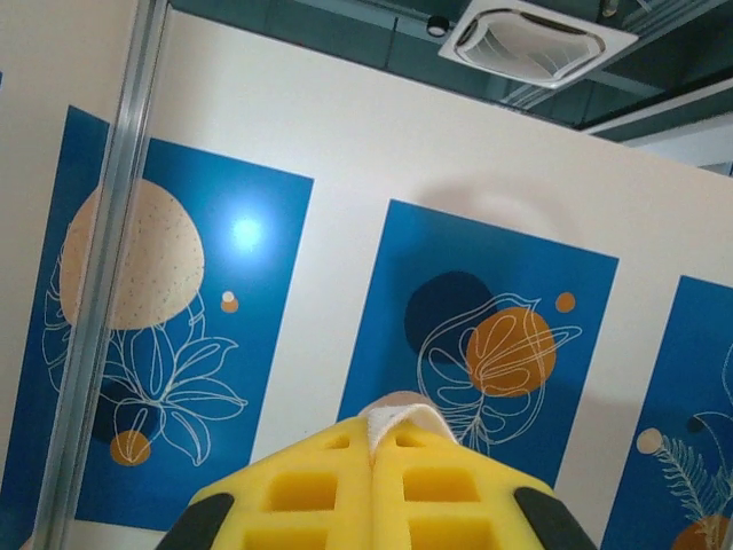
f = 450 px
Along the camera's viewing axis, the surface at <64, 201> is 55.3 centimeters out.
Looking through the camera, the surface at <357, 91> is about 68.9 centimeters away.
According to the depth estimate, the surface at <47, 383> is 60.3 centimeters from the camera.
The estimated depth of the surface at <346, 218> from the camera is 70.8 centimeters.
